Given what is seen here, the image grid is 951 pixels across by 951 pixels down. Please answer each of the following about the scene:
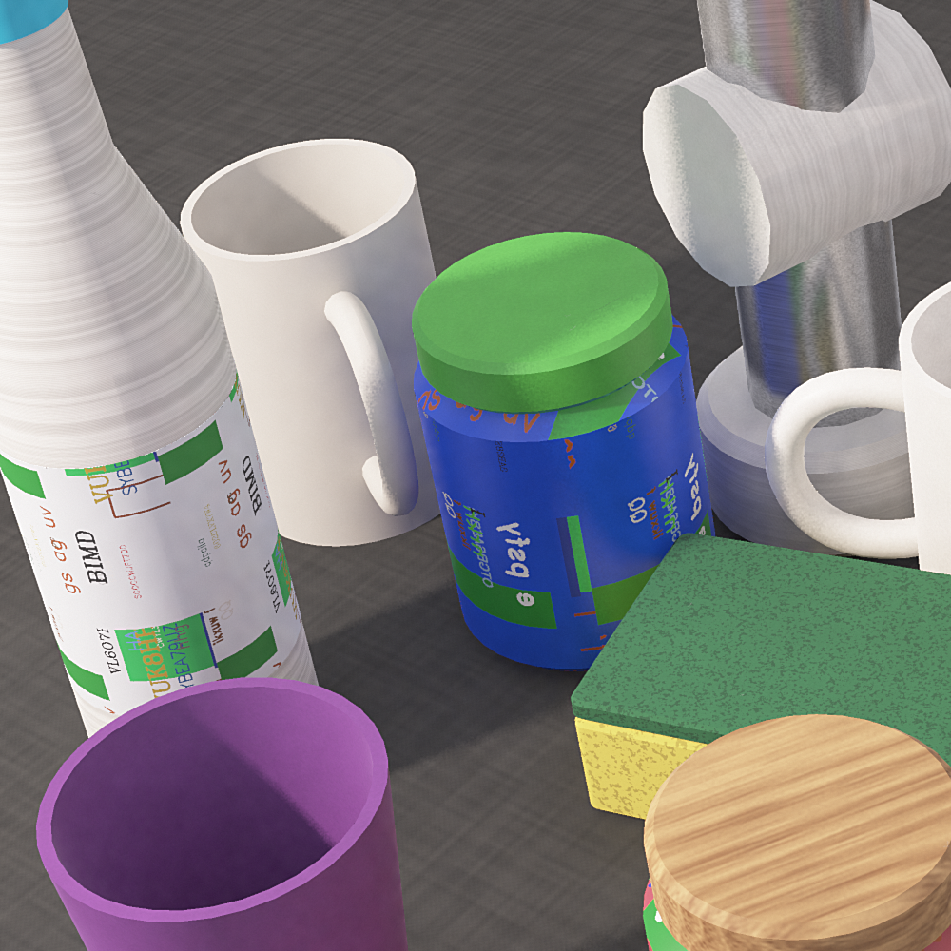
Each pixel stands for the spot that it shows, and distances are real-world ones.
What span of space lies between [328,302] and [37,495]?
0.127 metres

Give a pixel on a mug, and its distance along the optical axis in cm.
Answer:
(923, 437), 66.1 cm

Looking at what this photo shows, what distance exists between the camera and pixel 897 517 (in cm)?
72.3

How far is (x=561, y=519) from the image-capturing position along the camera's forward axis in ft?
2.217

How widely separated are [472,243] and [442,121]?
0.300 feet

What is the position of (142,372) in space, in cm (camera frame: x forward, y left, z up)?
(60.8, 7.5, 2.3)

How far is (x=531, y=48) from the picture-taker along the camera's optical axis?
3.328 ft

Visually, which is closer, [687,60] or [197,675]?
[197,675]

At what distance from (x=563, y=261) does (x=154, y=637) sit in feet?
0.469

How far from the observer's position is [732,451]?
725mm

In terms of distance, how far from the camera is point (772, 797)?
1.580ft

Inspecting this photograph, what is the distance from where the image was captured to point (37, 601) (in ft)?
2.553

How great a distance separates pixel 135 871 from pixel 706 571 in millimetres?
178

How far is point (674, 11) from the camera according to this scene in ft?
3.345

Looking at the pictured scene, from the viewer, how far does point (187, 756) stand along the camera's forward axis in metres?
0.571

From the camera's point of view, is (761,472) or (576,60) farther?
(576,60)

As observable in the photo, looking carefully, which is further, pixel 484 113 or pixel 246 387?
pixel 484 113

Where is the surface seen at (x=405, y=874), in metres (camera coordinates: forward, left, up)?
(0.660, 0.017, -0.097)
